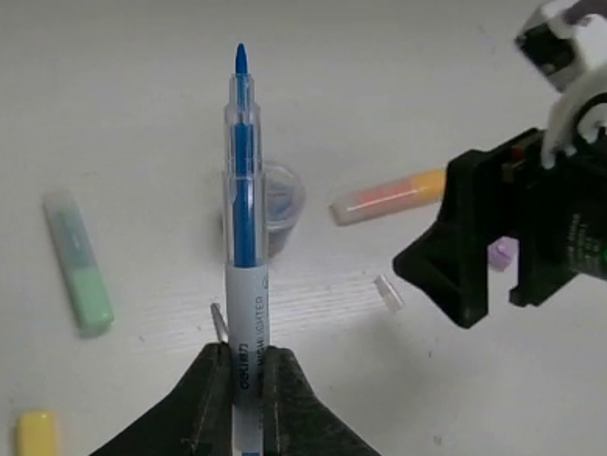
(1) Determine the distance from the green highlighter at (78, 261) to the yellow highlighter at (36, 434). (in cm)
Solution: 12.8 cm
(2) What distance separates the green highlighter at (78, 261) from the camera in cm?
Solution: 44.4 cm
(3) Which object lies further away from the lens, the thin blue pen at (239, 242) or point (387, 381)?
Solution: Point (387, 381)
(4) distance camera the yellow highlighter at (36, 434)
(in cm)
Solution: 37.7 cm
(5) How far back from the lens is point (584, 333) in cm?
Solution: 54.4 cm
